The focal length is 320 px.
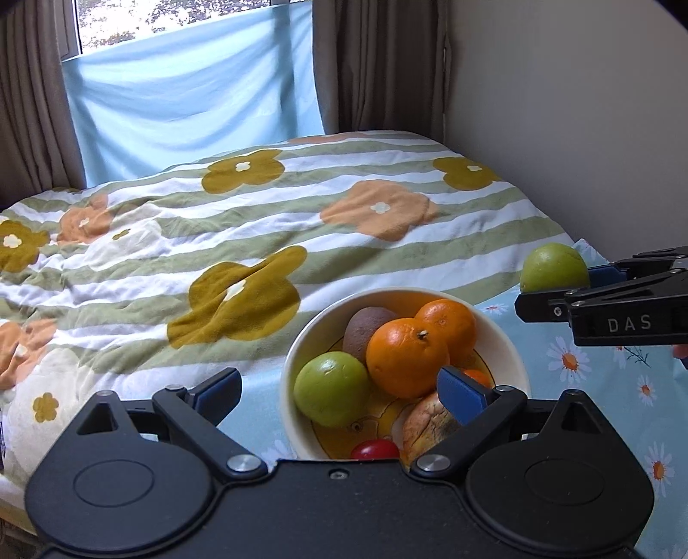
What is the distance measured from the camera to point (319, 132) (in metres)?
1.324

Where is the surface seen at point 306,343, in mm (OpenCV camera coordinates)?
(-26, 37, 258)

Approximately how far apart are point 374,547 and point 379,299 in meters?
0.252

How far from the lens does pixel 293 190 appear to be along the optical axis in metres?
0.821

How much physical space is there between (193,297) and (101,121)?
1.094 meters

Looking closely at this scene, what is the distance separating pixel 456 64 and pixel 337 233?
986mm

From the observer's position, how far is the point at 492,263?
60.7 centimetres

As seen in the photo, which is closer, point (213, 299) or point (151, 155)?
point (213, 299)

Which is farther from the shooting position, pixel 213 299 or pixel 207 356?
pixel 213 299

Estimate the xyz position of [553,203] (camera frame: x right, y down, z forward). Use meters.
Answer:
(0.692, -0.308, 0.832)

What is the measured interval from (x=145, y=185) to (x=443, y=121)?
121.5cm

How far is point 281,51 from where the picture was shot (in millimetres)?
1029

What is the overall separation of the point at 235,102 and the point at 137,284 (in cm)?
94.8

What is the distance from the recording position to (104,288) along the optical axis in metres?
0.608

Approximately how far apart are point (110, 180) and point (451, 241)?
1.425 m

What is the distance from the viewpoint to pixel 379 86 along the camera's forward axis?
1129mm

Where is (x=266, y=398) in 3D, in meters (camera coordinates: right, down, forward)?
(-0.060, 0.084, 0.256)

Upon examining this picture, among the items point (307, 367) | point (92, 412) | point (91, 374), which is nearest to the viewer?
point (92, 412)

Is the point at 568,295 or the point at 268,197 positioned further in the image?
the point at 268,197

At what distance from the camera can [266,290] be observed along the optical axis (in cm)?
55.9

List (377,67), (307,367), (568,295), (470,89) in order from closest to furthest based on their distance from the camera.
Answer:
1. (568,295)
2. (307,367)
3. (470,89)
4. (377,67)

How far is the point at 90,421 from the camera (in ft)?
0.231

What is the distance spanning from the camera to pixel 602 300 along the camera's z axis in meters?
0.106
